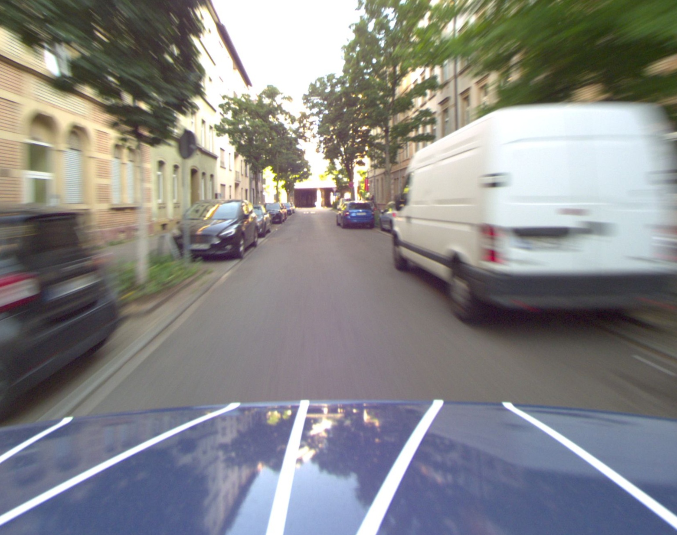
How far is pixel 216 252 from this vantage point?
9609 millimetres

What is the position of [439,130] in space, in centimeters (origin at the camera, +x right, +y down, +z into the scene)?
(627, -858, 2424)

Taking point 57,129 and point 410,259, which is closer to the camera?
point 410,259

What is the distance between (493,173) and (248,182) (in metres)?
39.4

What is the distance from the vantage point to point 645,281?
4.20 m

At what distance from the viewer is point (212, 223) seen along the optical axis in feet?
34.3

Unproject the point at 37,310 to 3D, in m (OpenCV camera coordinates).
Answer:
(-2.25, 0.32, 2.84)

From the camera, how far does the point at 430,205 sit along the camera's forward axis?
5.80 meters

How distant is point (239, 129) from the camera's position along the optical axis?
21605mm

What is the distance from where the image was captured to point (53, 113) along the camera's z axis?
9.16 meters

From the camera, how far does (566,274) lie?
4096 mm

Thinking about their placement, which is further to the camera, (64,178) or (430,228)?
(64,178)

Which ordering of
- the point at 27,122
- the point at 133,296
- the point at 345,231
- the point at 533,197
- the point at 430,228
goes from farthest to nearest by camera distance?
the point at 345,231
the point at 27,122
the point at 133,296
the point at 430,228
the point at 533,197

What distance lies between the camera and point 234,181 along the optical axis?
3344 cm

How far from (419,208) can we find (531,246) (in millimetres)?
2628

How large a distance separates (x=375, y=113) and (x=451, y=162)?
16132 mm

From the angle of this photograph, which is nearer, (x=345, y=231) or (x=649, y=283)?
(x=649, y=283)

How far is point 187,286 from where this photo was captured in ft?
24.2

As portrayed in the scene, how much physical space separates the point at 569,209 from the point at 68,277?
4.62m

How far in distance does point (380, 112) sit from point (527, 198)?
670 inches

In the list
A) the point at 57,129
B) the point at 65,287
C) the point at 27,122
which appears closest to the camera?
the point at 65,287

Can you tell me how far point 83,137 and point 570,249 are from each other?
12.3 metres

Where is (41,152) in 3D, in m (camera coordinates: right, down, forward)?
(-7.90, -3.02, 9.50)
